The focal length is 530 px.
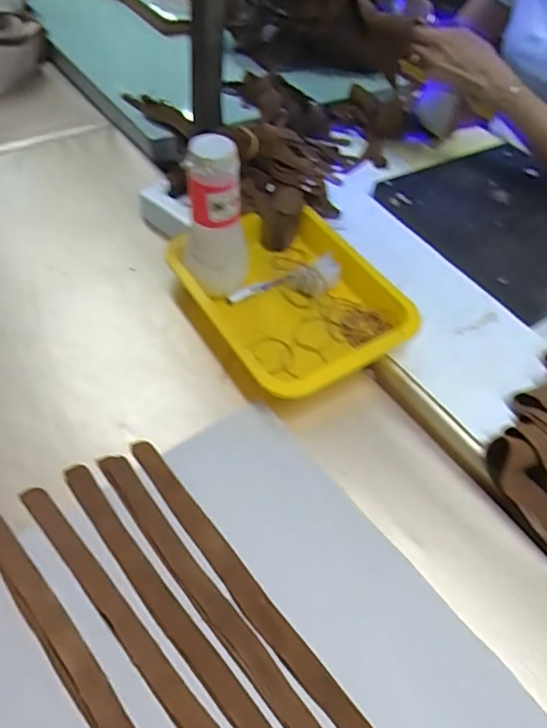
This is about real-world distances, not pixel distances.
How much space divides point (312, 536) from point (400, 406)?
174mm

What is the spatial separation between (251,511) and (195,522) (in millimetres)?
48

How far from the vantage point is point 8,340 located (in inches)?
21.04

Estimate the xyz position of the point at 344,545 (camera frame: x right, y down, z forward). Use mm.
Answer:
(60, 154, 446)

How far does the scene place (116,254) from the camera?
0.62 metres

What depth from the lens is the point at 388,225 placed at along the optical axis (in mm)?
714

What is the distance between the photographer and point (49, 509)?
43.4cm

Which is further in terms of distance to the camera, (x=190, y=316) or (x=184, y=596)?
(x=190, y=316)

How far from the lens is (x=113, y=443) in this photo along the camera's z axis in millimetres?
473

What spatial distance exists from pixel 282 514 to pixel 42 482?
0.670 feet

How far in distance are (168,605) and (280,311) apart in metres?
0.32

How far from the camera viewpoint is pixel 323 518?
1.499ft

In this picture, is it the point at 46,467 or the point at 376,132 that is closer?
the point at 46,467

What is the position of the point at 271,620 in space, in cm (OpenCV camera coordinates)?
(-0.2, 19.1, 39.2)

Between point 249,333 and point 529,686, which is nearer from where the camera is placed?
point 529,686

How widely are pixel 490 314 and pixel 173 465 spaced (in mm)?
410

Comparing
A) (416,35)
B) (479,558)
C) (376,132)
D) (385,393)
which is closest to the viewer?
(479,558)

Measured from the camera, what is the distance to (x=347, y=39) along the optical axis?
961mm

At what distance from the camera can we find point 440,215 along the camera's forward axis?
2.333 feet

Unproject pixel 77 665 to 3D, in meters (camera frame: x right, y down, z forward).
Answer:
(-0.134, 0.207, 0.361)

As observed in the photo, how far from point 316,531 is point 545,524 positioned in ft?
0.65

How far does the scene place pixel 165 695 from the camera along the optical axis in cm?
35.9

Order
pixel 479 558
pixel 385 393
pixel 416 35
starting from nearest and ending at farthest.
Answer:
pixel 479 558, pixel 385 393, pixel 416 35
